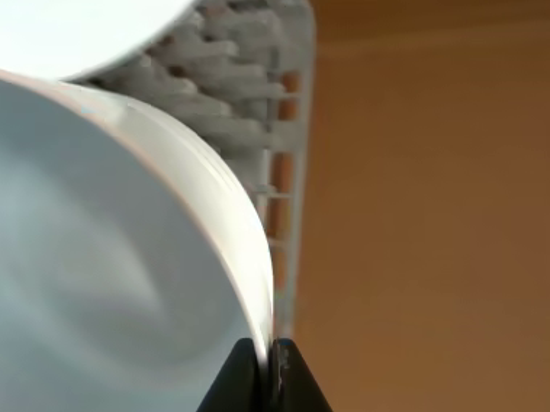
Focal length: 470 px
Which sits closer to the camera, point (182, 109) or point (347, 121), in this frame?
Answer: Point (182, 109)
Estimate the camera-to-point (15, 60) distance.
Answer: Approximately 18.2cm
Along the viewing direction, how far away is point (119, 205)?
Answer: Approximately 14.0cm
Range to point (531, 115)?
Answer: Approximately 61.0cm
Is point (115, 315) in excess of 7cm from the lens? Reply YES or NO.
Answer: YES
